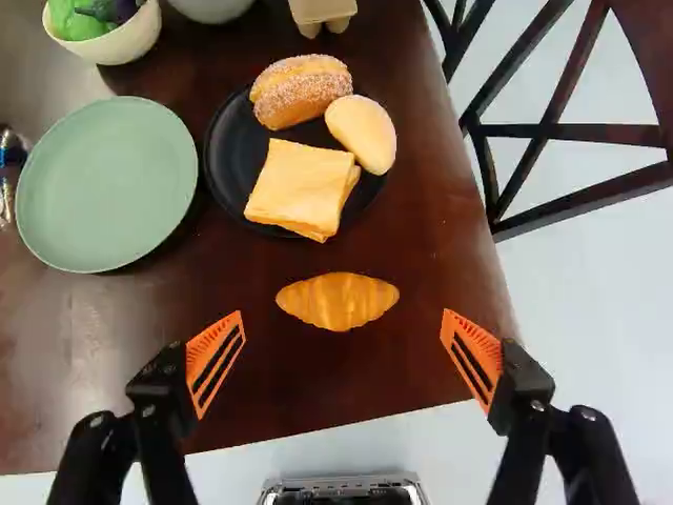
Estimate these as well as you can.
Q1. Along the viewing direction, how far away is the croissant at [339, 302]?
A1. 0.274 m

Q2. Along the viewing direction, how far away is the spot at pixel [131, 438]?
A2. 0.101 m

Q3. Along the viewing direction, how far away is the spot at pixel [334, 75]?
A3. 0.315 m

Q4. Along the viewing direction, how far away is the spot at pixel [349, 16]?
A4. 0.363 m

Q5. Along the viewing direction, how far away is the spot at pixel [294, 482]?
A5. 0.955 m

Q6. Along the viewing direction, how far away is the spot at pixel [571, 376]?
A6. 1.006 m

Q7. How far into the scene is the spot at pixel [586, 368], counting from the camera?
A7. 1.013 m

